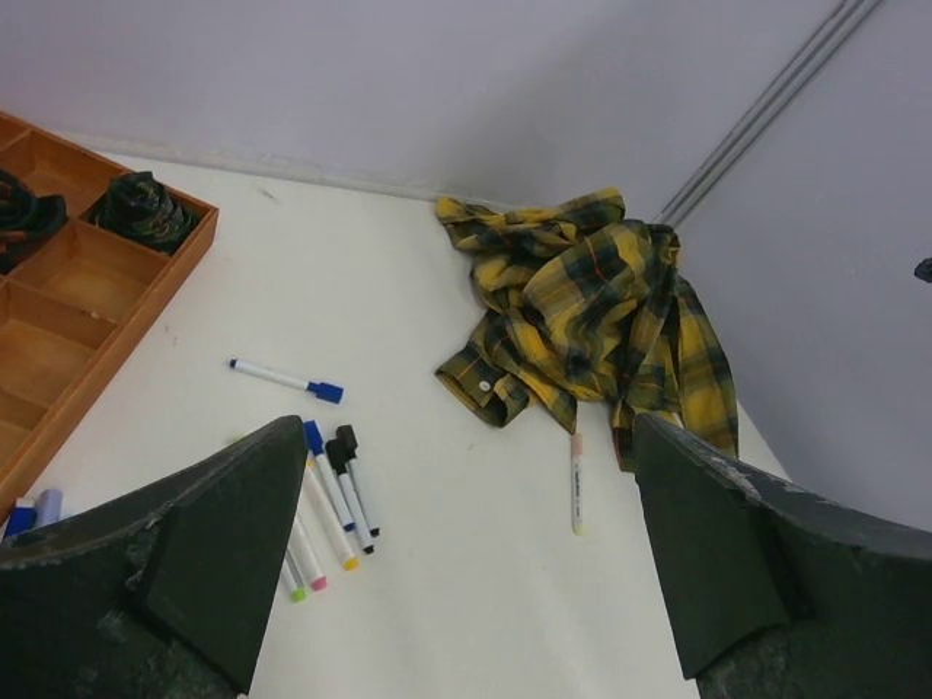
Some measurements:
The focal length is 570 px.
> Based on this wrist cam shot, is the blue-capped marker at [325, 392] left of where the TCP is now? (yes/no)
Yes.
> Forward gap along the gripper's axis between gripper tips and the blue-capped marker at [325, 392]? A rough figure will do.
23 cm.
